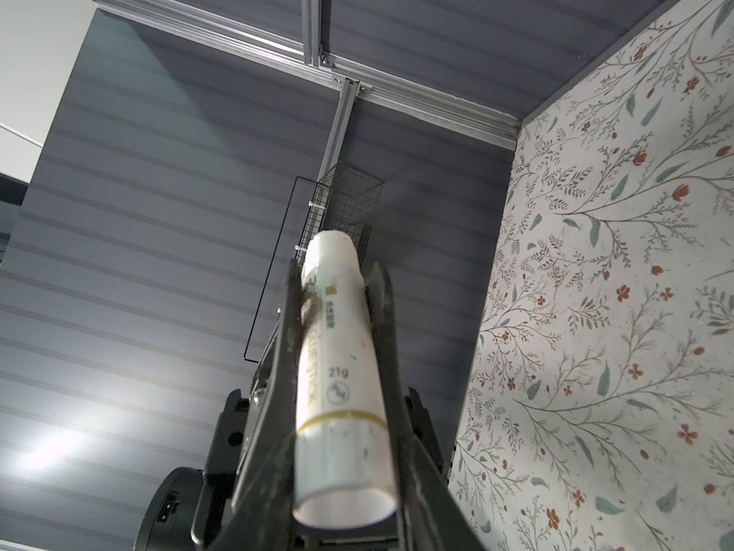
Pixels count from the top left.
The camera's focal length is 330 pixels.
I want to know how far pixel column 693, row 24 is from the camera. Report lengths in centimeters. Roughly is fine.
37 centimeters
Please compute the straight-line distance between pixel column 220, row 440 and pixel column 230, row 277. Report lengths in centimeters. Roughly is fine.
55 centimeters
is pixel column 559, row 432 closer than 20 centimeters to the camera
nope
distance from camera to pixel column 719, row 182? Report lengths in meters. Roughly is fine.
0.31 meters
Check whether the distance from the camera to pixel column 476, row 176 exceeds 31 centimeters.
yep
